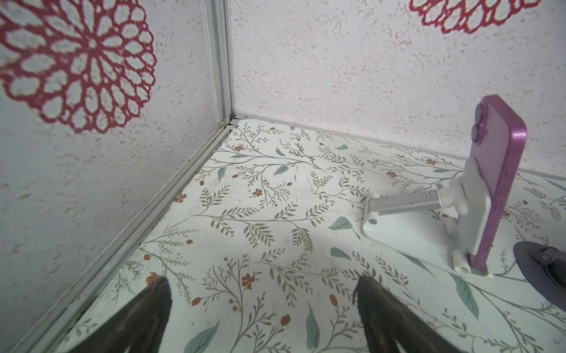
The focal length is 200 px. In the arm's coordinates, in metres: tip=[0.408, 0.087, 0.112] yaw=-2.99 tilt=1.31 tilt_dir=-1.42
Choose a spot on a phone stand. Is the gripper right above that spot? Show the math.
Phone stand: pixel (443, 248)
Where the gripper would land: (263, 343)
Offset right in the image ≈ 0.203 m
Offset up in the image ≈ 0.075 m
Image right, in the arm's axes = (cos(yaw), sin(yaw)) = (cos(-2.99), sin(-2.99)) = (-0.989, -0.151)
Image up, in the arm's axes = (-sin(yaw), cos(yaw)) = (0.151, -0.989)
Move = offset right × image right + offset up × image up = 0.203 × (-0.989, -0.151) + 0.075 × (0.151, -0.989) = (-0.189, -0.105) m
New position = tip + move = (0.408, 0.087) + (-0.189, -0.105) = (0.219, -0.018) m
Length of the move = √((-0.189)² + (-0.105)²) = 0.216 m
Lined up (within 0.02 m)? 0.216 ≥ 0.02, so no
